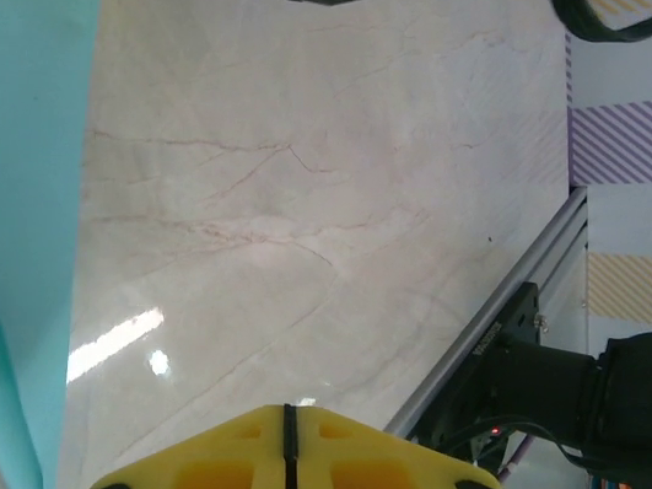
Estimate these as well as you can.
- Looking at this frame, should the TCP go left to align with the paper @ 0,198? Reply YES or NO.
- YES
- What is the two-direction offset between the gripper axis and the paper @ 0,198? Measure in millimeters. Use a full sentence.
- To line the gripper up with the paper @ 0,198 in its own frame, it should move 69 mm to the left and 33 mm up.
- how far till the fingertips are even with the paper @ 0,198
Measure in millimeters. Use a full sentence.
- Depth-wise, along the approach, the paper @ 0,198 lies in front of the fingers by 41 mm.
